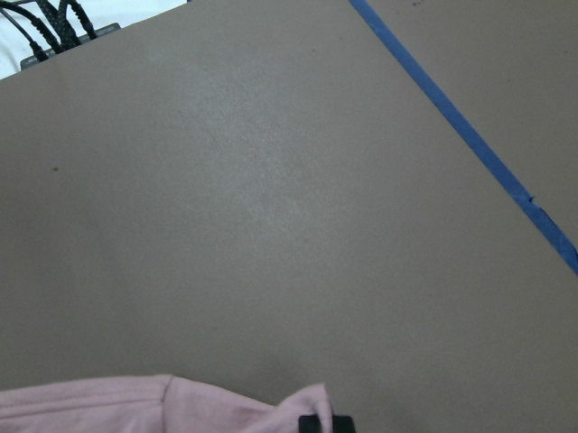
Input: I'd like the distance from the camera to point x=36, y=82. (in cm) Round it.
Output: ~26 centimeters
Input: Which is at a greater distance from the camera, point x=65, y=105 or point x=110, y=282?
Output: point x=65, y=105
Input: How far does point x=490, y=53 lie from the point of view of this shot (cm)? Round it.
Output: ~27 centimeters
Input: Guess how far point x=51, y=109 is from the lens. (in cm) Round it.
Output: ~25 centimeters
Input: How far into the scene is point x=516, y=223, counting from the camera (cm)? Round it.
Output: ~22 centimeters
Input: What distance separates point x=82, y=200 from the camera (cm)? Round it.
Output: ~23 centimeters
Input: Compute the norm of the vector from point x=490, y=53 to point x=65, y=105. (in cm) Round it.
Output: ~27 centimeters
